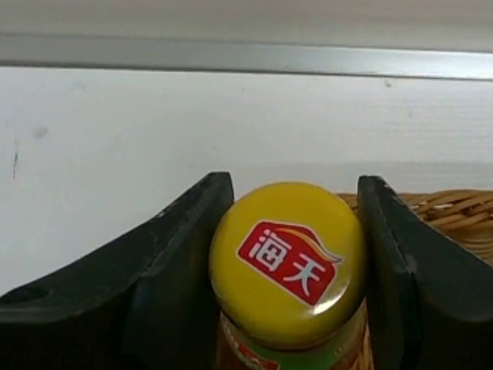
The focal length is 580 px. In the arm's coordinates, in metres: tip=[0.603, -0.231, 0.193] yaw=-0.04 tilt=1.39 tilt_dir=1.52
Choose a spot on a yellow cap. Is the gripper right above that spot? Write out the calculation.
Yellow cap: pixel (288, 249)
Where the gripper would land: (291, 317)
Offset right in the image ~ -0.001 m
Offset up in the image ~ -0.024 m (measured parallel to the ground, though from here the point appears above the landing spot)
Image right, in the arm's axes = (cos(yaw), sin(yaw)) = (cos(-0.04), sin(-0.04)) = (0.999, -0.040)
Image up, in the arm's axes = (-sin(yaw), cos(yaw)) = (0.040, 0.999)
Move = offset right * image right + offset up * image up = -0.001 * (0.999, -0.040) + (-0.024) * (0.040, 0.999) = (-0.002, -0.024) m
Goal = tip + move = (0.603, -0.231) + (-0.002, -0.024) = (0.601, -0.255) m
Distance to move = sqrt((-0.002)**2 + (-0.024)**2) = 0.024 m
Lined up (within 0.02 m)? 0.024 >= 0.02, so no
